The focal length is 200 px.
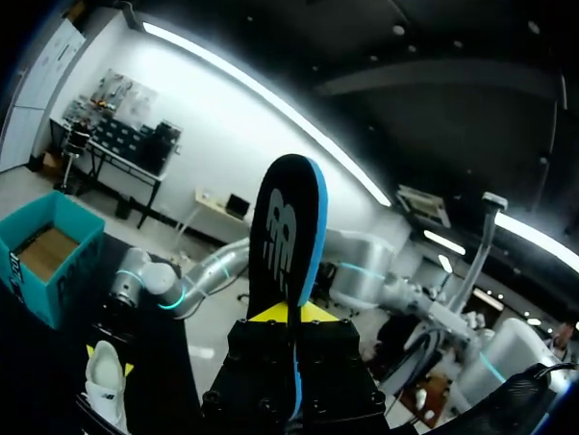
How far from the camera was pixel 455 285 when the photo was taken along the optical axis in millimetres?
4532

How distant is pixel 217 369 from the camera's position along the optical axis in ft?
3.66

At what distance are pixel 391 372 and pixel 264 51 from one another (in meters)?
3.64

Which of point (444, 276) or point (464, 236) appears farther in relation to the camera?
point (444, 276)

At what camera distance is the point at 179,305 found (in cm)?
47.6

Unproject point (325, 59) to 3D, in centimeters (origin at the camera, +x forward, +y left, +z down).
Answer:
(219.3, -48.3, -223.5)

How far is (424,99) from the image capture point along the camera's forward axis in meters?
1.90

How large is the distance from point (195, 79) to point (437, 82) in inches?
119.81

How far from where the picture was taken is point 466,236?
3166 millimetres

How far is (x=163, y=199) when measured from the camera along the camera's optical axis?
8.720ft

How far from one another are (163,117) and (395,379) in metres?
3.47

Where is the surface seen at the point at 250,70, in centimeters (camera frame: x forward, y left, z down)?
(220.6, 54.5, -199.6)

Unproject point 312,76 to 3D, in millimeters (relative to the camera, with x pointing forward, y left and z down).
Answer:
(2669, -340, -2254)

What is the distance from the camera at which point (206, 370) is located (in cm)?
104.7

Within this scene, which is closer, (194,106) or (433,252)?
(194,106)

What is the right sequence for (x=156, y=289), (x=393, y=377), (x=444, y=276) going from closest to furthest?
(x=156, y=289) < (x=393, y=377) < (x=444, y=276)

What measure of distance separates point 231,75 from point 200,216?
2.27 meters

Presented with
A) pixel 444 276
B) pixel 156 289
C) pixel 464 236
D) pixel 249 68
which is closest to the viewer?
pixel 156 289

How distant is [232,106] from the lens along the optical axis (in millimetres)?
2659

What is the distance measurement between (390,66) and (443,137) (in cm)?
157.3

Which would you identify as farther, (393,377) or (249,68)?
(249,68)

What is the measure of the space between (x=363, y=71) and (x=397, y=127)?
1.51 metres

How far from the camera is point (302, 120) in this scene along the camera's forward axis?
2836mm
